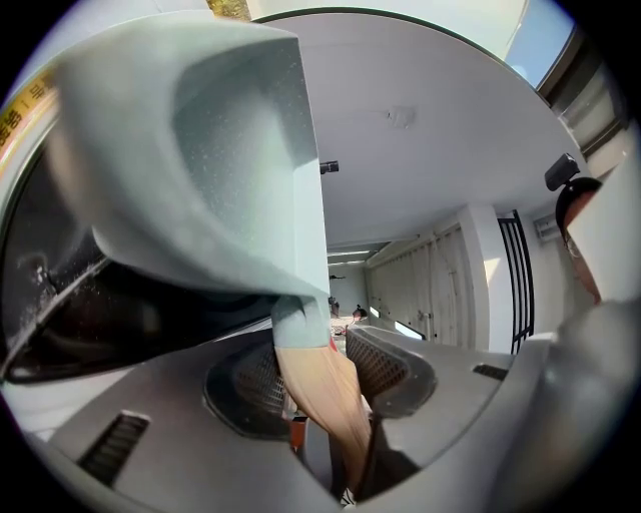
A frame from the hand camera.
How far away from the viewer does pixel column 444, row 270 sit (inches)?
I'd estimate 77.8in.
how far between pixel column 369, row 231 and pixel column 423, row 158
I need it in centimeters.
120.8cm
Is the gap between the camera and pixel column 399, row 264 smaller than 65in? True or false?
false
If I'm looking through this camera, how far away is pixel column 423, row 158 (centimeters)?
69.6cm, roughly.
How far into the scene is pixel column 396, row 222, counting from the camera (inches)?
It's roughly 65.1in from the lens.
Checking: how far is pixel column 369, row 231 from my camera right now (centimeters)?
I'd estimate 187.4cm.
